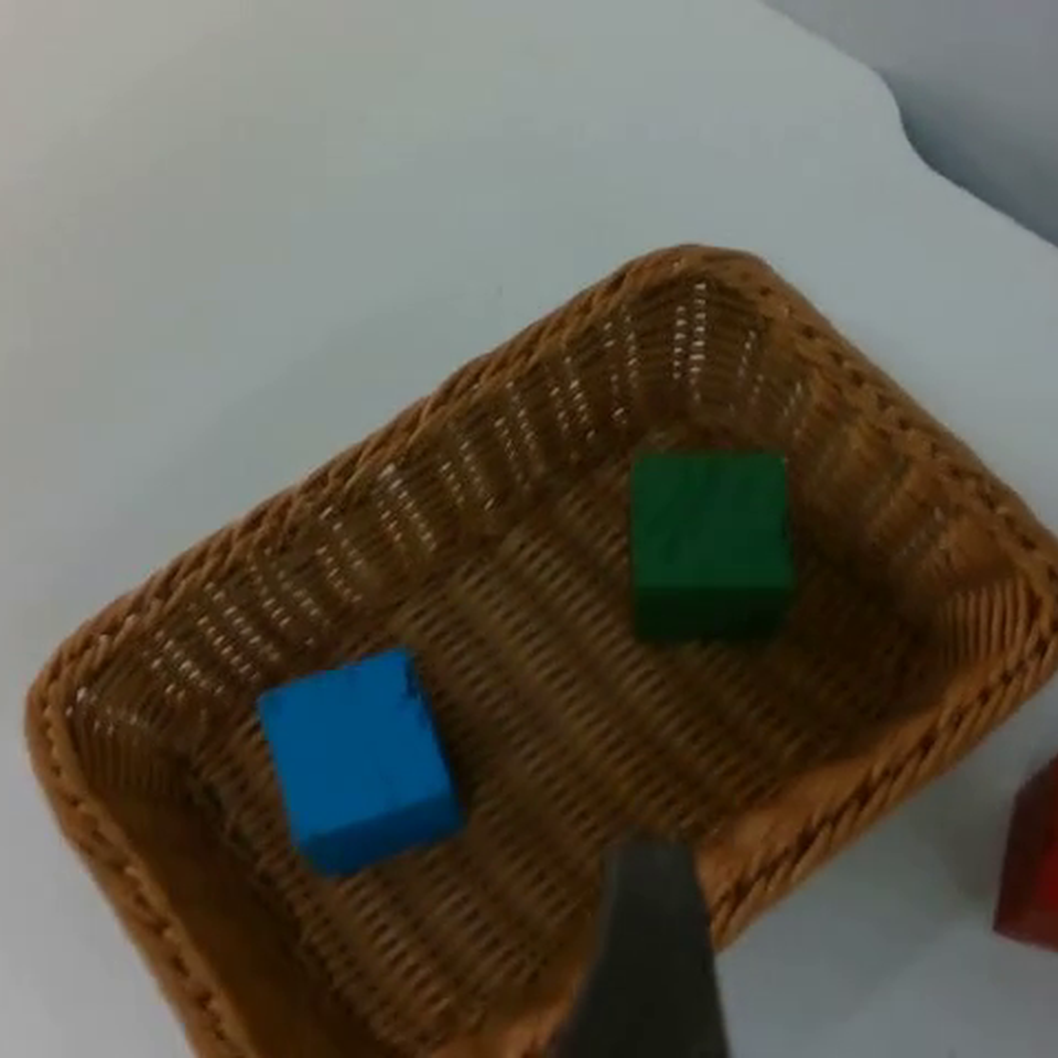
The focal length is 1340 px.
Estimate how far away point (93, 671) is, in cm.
42.4
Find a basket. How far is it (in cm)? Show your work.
Pixel: (902, 463)
Edges: (145, 955), (937, 426)
Apparent size = √((937 - 145)² + (955 - 426)²) = 952 px
Physical size ≈ 29.1 cm
Distance from the camera = focal length · physical size / apparent size = 1340 · 29.1 / 952 = 41.0 cm
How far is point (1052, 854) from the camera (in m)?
0.39
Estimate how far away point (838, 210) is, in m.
0.56
